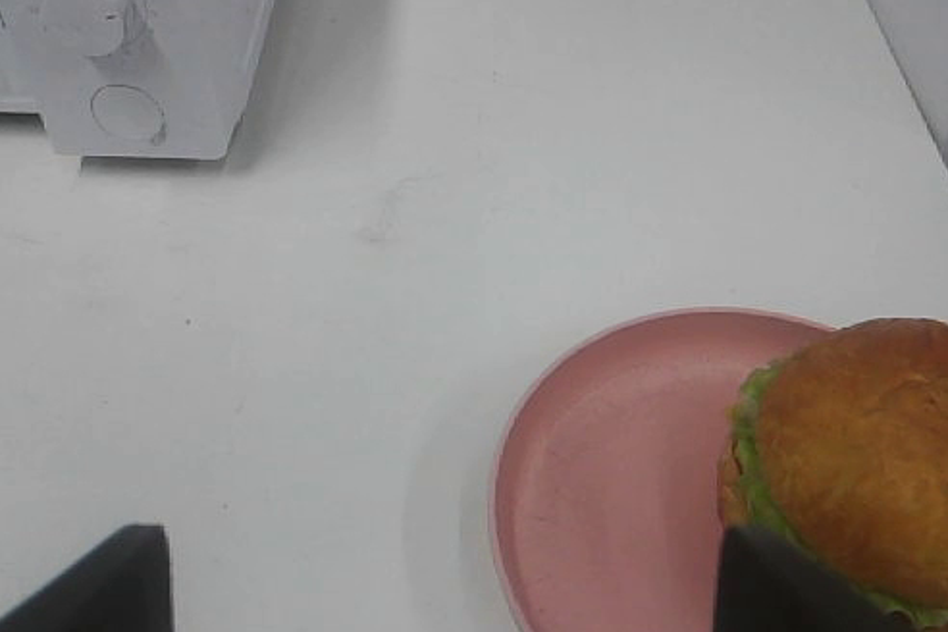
1. Which one's closer to the fingers, the pink plate seen at (604, 513) or the microwave seen at (122, 31)?
Options: the pink plate | the microwave
the pink plate
2. How far do the arm's fingertips sit from the burger seen at (898, 455)?
Options: 20.5cm | 8.3cm | 13.0cm | 32.2cm
20.5cm
